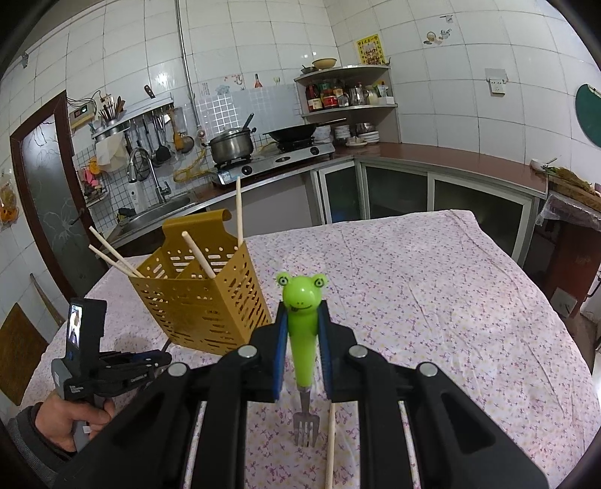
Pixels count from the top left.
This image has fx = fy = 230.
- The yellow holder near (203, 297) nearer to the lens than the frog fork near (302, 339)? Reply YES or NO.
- NO
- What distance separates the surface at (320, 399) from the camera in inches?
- The depth at the surface at (320, 399) is 7.8 inches.
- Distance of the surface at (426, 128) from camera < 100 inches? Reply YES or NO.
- YES
